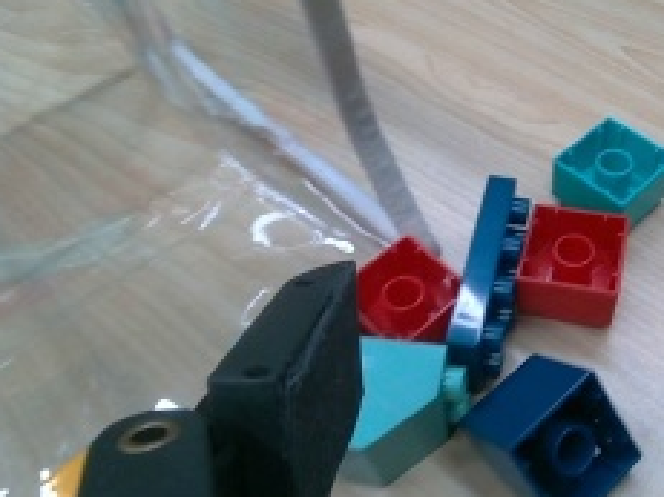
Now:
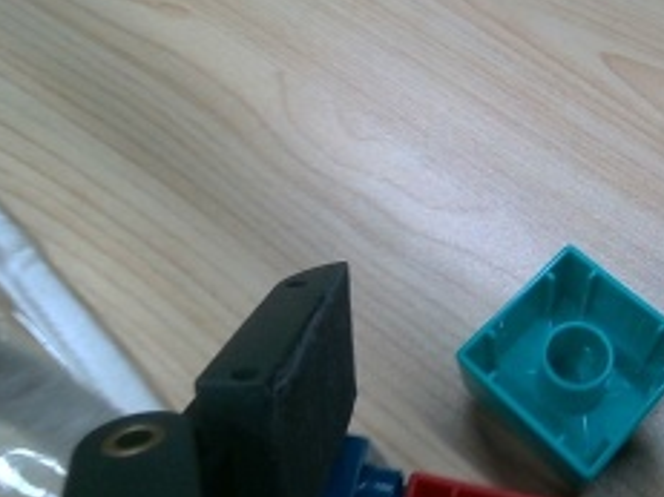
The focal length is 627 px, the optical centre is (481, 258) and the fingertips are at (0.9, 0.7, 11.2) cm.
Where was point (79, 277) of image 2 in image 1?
[324, 154]
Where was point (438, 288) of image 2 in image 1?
[534, 158]
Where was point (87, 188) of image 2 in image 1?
[321, 113]
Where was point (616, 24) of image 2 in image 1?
[631, 32]
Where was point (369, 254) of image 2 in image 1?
[493, 143]
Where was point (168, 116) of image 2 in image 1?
[363, 78]
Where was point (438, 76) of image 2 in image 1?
[523, 57]
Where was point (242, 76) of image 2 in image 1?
[405, 57]
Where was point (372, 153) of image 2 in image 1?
[487, 95]
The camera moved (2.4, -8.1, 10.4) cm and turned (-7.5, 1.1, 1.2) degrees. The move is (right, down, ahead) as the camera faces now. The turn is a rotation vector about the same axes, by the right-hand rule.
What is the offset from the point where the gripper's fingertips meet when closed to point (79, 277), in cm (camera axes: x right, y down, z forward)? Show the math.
Same point in image 1: (324, 154)
Lens distortion: small
With the camera's turn undone = (324, 154) rotated by (7.5, -1.1, -1.2) degrees = (303, 70)
Parallax in x = 303 - 79 = 224 px
Pixels from centre = 303 - 481 = -178 px
Depth = (focal length × move right - pixels from centre × move ahead) / parallax = (627 × 2.4 - (-178) × 10.4) / 224 = (1504.8 - (-1851.2)) / 224 = 3356 / 224 = 15.0 cm
Right of the camera = (x - centre x) × depth / focal length = (79 - 481) × 15.0 / 627 = -9.6 cm
Down from the camera = (y - centre y) × depth / focal length = (277 - 258) × 15.0 / 627 = 0.5 cm
Offset = (right, down, depth) - fingertips = (-9.6, 0.5, 15.0) - (0.9, 0.7, 11.2) = (-10.5, -0.2, 3.8) cm
Between the fingers? no
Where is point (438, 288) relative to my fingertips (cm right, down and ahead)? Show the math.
Same point in image 1: (534, 158)
Lens distortion: small
With the camera's turn undone = (534, 158) rotated by (7.5, -1.1, -1.2) degrees = (520, 71)
Parallax in y = 71 - 288 = -217 px
Pixels from centre = 71 - 258 = -187 px
Depth = (focal length × move down - pixels from centre × move ahead) / parallax = (627 × (-8.1) - (-187) × 10.4) / (-217) = (-5078.7 - (-1944.8)) / (-217) = -3133.9 / (-217) = 14.4 cm
Right of the camera = (x - centre x) × depth / focal length = (438 - 481) × 14.4 / 627 = -1.0 cm
Down from the camera = (y - centre y) × depth / focal length = (288 - 258) × 14.4 / 627 = 0.7 cm
Offset = (right, down, depth) - fingertips = (-1.0, 0.7, 14.4) - (0.9, 0.7, 11.2) = (-1.9, 0.0, 3.2) cm
Between the fingers? no
